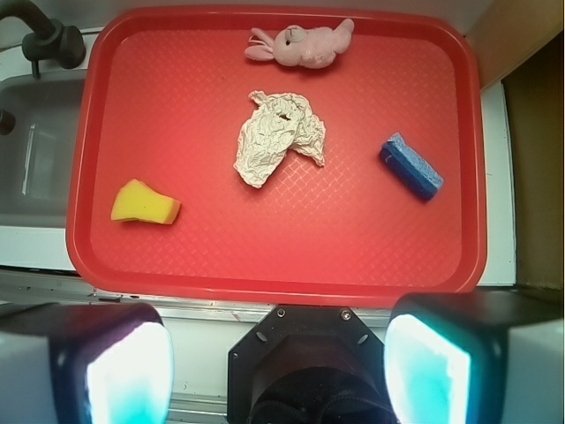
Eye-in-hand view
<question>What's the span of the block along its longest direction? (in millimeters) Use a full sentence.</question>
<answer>The length of the block is about 73 mm.</answer>
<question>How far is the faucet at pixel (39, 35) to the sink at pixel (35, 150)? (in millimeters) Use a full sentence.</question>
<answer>The 3D distance between the faucet and the sink comes to 128 mm.</answer>
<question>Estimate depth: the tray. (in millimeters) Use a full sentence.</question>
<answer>The camera depth at the tray is 298 mm.</answer>
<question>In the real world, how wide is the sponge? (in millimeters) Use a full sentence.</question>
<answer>Width-wise, the sponge comes in at 36 mm.</answer>
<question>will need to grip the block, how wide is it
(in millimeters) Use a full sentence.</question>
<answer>Width-wise, the block comes in at 31 mm.</answer>
